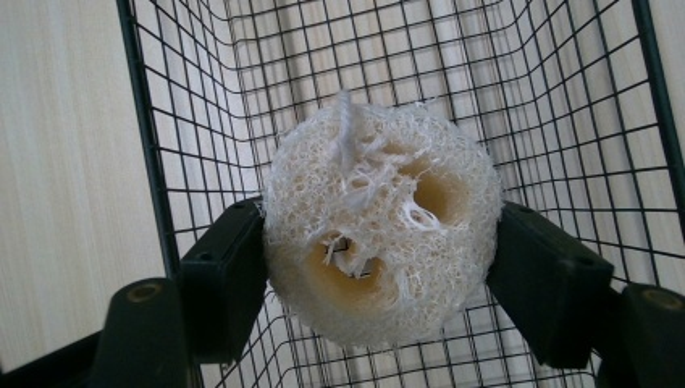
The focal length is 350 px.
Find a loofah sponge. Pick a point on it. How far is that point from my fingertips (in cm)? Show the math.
Where the fingertips would meet: pixel (369, 214), depth ≈ 11.2 cm
Loofah sponge: pixel (383, 191), depth ≈ 7.1 cm
Forward = object depth - fingertip depth = 7.1 - 11.2 = -4.1 cm
Right of the fingertips ≈ 0.0 cm
Down from the fingertips ≈ -0.7 cm
Straight-line distance = √(forward² + right² + down²) = √((-4.1)² + 0.0² + (-0.7)²) = 4.2 cm
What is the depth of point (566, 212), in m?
0.168
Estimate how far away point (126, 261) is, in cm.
19.1
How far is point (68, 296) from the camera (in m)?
0.194
